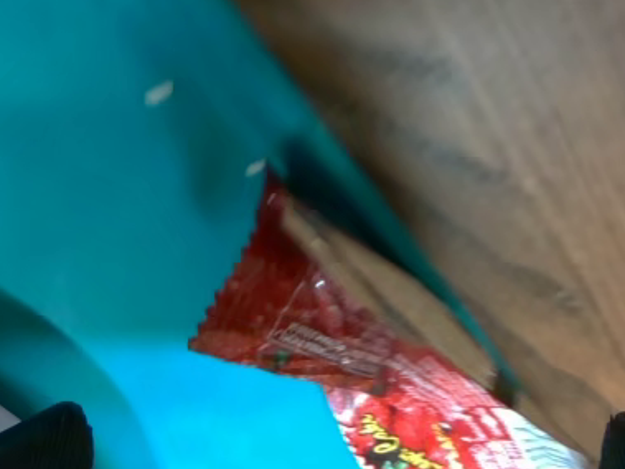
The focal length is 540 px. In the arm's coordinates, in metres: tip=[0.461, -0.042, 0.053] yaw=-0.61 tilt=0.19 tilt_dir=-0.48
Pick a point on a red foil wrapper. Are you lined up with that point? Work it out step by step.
Red foil wrapper: at (312, 334)
Spot straight below the gripper: (320, 336)
Gap right in the picture ≈ -0.001 m
Gap up in the picture ≈ 0.000 m
Picture right, in the arm's axes = (cos(yaw), sin(yaw)) = (cos(-0.61), sin(-0.61)) = (0.820, -0.573)
Picture up, in the arm's axes = (-sin(yaw), cos(yaw)) = (0.573, 0.820)
Move = gap right * picture right + gap up * picture up = -0.001 * (0.820, -0.573) + 0.000 * (0.573, 0.820) = (-0.001, 0.001) m
Target = tip + move = (0.461, -0.042) + (-0.001, 0.001) = (0.460, -0.041) m
Length of the move = sqrt((-0.001)^2 + 0.001^2) = 0.001 m
Lined up (within 0.02 m)? 0.001 < 0.02, so yes
